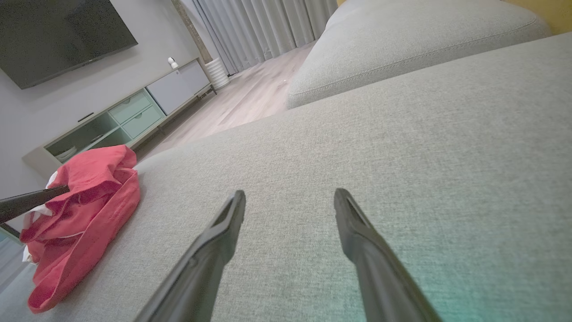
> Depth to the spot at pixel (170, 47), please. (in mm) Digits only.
2850
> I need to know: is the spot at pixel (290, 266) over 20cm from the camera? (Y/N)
N.
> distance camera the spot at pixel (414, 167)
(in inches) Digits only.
5.8
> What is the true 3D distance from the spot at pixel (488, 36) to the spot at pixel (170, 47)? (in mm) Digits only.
3441
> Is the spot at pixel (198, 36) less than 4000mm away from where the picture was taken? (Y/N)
Y.
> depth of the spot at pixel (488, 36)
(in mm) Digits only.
382
